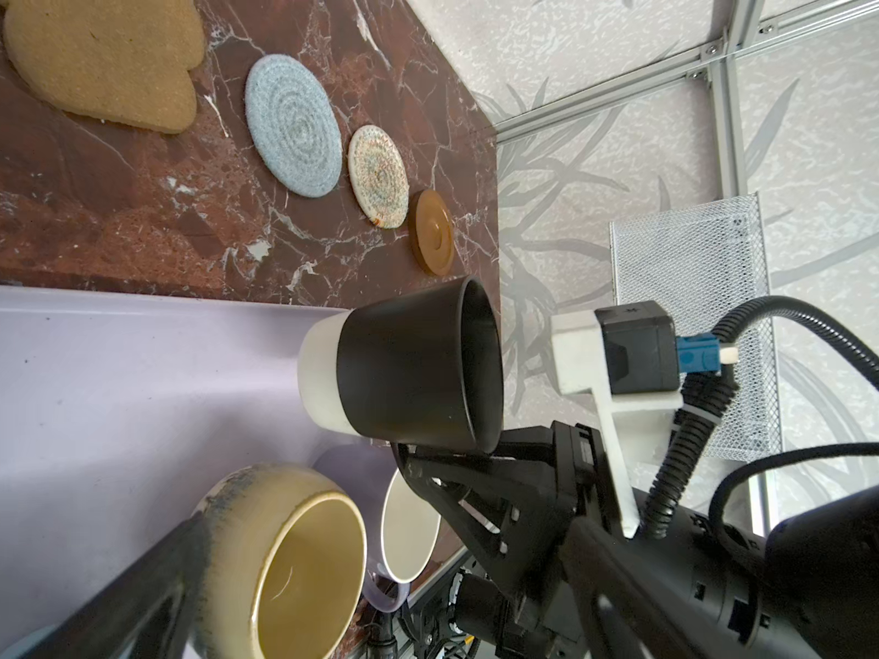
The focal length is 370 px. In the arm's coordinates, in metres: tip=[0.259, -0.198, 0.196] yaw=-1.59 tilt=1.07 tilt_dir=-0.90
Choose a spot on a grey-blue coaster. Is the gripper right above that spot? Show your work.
Grey-blue coaster: pixel (294, 129)
Where the gripper would land: (101, 457)
Gap right in the image ≈ 0.115 m
Gap up in the image ≈ 0.234 m
Image right, in the arm's axes = (cos(yaw), sin(yaw)) = (cos(-1.59), sin(-1.59)) = (-0.019, -1.000)
Image up, in the arm's axes = (-sin(yaw), cos(yaw)) = (1.000, -0.019)
Move = gap right × image right + gap up × image up = 0.115 × (-0.019, -1.000) + 0.234 × (1.000, -0.019) = (0.232, -0.119) m
Goal = tip + move = (0.259, -0.198) + (0.232, -0.119) = (0.491, -0.317) m
Length of the move = √(0.232² + (-0.119)²) = 0.261 m
Lined up (within 0.02 m)? 0.261 ≥ 0.02, so no
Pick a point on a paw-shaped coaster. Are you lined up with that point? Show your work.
Paw-shaped coaster: pixel (103, 58)
Where the gripper would land: (101, 457)
Gap right in the image ≈ -0.018 m
Gap up in the image ≈ 0.203 m
Image right, in the arm's axes = (cos(yaw), sin(yaw)) = (cos(-1.59), sin(-1.59)) = (-0.019, -1.000)
Image up, in the arm's axes = (-sin(yaw), cos(yaw)) = (1.000, -0.019)
Move = gap right × image right + gap up × image up = -0.018 × (-0.019, -1.000) + 0.203 × (1.000, -0.019) = (0.203, 0.014) m
Goal = tip + move = (0.259, -0.198) + (0.203, 0.014) = (0.462, -0.184) m
Length of the move = √(0.203² + 0.014²) = 0.203 m
Lined up (within 0.02 m)? 0.203 ≥ 0.02, so no
